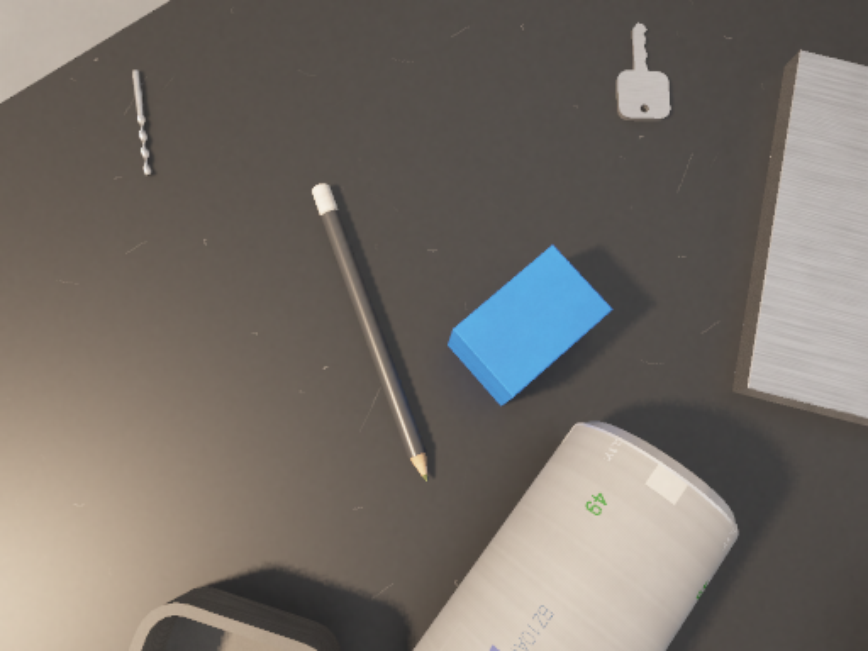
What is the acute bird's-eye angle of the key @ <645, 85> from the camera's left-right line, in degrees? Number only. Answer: 89
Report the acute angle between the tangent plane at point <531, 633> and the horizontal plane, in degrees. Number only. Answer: 22
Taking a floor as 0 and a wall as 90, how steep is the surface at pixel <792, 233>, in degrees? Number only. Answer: 0
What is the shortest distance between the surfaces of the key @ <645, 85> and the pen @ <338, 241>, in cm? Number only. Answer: 13.3
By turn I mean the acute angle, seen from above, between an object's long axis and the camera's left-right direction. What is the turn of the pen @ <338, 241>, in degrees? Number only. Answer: 69
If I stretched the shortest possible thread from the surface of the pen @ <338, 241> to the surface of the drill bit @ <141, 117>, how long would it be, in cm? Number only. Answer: 6.9
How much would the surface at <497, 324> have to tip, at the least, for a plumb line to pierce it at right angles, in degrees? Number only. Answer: 0
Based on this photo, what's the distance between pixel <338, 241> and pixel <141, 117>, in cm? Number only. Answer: 10.4
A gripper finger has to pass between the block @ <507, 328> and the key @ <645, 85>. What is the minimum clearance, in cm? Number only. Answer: 8.2
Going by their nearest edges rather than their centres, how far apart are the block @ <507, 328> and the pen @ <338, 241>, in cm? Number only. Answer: 2.3
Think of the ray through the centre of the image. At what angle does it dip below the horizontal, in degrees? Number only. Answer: 78
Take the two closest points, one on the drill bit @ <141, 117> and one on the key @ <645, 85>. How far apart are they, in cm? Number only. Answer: 20.7
